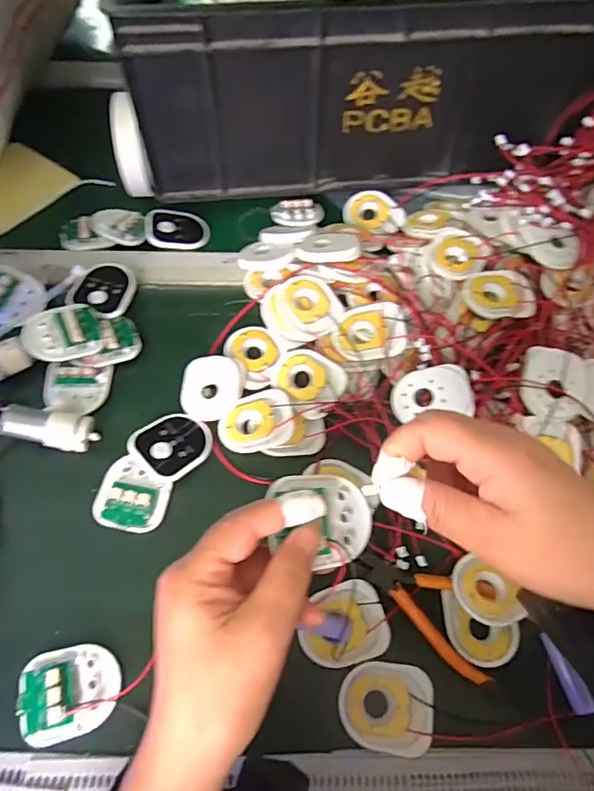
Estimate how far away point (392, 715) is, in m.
0.321
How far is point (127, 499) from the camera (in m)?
0.378
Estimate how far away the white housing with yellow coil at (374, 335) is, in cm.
42.3
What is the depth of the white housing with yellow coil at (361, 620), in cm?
34.4
